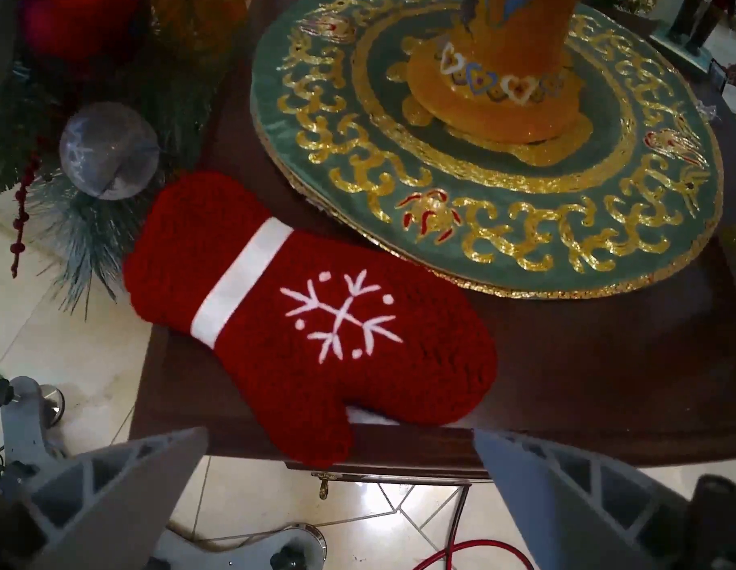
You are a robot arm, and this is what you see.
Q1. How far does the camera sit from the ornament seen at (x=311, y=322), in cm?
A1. 11.9 centimeters.

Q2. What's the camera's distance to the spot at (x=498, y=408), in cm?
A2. 13.2 centimeters.

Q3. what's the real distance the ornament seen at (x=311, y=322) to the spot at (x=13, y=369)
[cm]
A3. 109.2 centimeters.

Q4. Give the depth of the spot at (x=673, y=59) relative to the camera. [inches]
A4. 9.4 inches.

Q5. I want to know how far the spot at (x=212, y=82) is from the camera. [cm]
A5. 25.9 centimeters.

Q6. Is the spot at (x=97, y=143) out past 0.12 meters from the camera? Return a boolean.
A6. True

